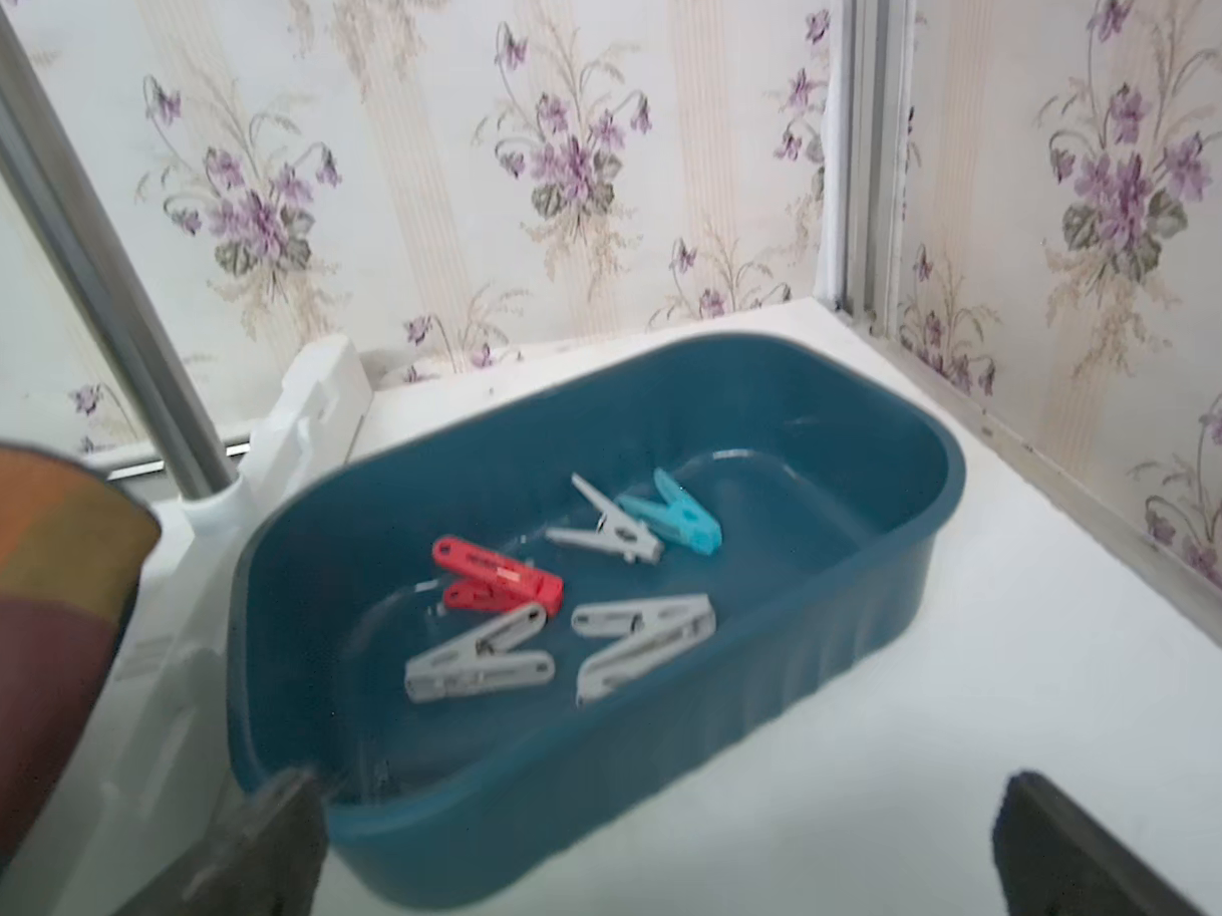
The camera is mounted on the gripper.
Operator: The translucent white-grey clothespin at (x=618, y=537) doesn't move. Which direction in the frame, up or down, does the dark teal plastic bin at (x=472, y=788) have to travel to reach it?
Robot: Up
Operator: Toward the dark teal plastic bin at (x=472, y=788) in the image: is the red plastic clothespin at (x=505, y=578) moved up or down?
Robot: Down
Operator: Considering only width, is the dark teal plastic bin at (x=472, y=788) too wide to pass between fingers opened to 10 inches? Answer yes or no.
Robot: No
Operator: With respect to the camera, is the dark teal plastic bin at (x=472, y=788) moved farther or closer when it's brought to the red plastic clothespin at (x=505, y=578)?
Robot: Farther
